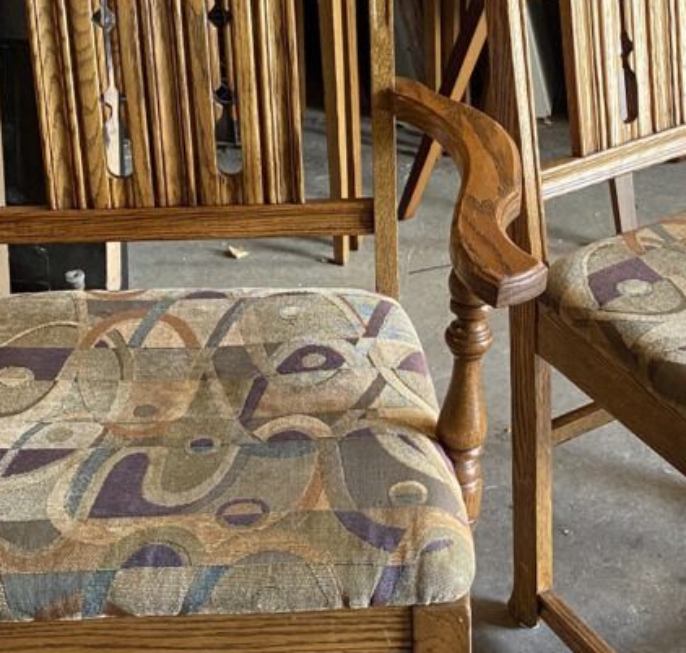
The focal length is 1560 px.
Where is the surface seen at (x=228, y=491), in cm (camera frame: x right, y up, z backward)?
(-10, -15, -139)

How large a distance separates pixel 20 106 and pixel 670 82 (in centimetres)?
138

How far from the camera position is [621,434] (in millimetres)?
2545

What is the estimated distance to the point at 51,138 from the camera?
1762 millimetres

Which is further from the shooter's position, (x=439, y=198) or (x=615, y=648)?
(x=439, y=198)

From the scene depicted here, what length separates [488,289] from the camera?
1319 millimetres

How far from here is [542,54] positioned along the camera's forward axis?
12.5 feet

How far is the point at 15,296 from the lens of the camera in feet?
5.82

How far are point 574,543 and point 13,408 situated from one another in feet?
3.29

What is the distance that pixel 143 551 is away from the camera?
51.8 inches

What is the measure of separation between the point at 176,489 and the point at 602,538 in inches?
40.5

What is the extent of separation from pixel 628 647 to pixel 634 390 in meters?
0.53

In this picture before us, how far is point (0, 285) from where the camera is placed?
2726 millimetres

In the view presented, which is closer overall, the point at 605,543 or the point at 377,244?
the point at 377,244

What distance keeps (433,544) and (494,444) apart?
1.21 m

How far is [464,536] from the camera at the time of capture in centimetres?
135

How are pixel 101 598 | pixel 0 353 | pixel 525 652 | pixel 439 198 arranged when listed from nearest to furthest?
pixel 101 598, pixel 0 353, pixel 525 652, pixel 439 198

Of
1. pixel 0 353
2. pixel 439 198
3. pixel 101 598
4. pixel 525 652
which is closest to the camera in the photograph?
pixel 101 598

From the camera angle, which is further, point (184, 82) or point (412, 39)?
point (412, 39)

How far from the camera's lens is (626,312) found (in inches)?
65.3

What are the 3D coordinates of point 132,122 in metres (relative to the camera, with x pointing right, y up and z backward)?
(-0.24, 0.23, -1.78)

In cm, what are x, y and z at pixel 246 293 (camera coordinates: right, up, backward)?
(-11, 4, -179)

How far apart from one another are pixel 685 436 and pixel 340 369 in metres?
0.36
